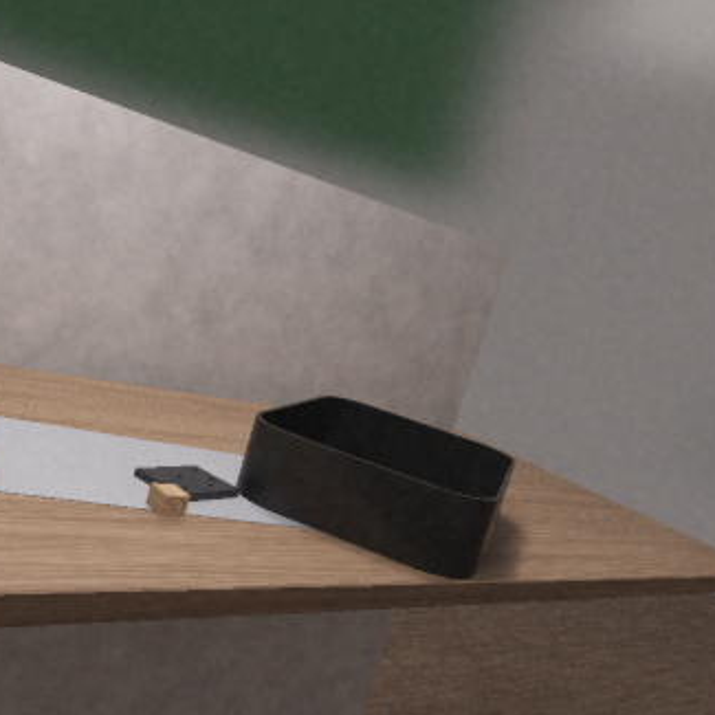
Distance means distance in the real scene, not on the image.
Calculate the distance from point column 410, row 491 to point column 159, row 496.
0.259 metres

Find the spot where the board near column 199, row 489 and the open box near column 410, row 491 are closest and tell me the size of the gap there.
0.008 metres

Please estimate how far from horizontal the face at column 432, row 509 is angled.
90 degrees

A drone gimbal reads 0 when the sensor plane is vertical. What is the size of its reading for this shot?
6 degrees

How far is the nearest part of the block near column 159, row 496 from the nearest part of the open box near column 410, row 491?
0.115 metres

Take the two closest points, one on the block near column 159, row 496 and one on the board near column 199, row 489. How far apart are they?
0.014 metres

